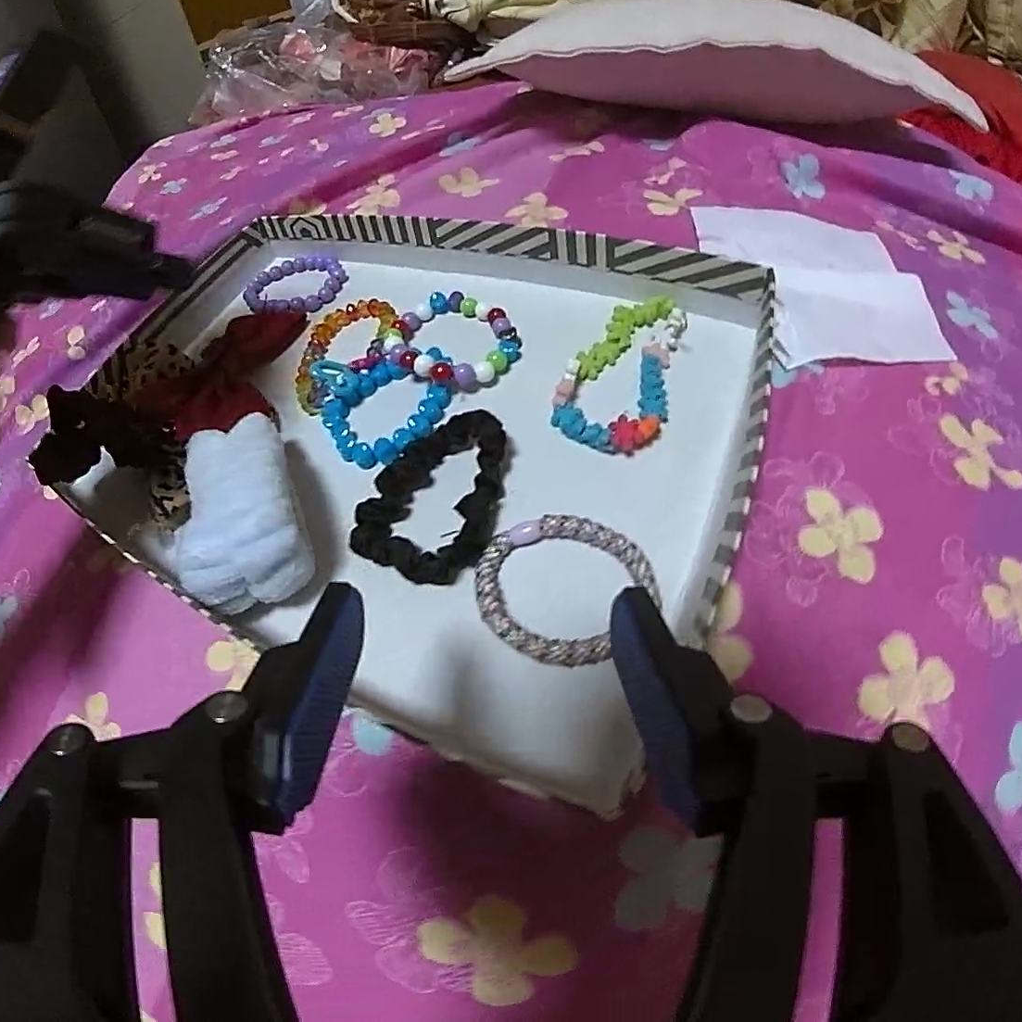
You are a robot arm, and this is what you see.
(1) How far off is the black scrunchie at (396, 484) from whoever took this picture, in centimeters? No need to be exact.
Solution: The black scrunchie at (396, 484) sits about 22 cm away.
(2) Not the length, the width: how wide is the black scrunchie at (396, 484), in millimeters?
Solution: Maybe 48 mm.
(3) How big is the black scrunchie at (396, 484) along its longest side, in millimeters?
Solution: Somewhere around 69 mm.
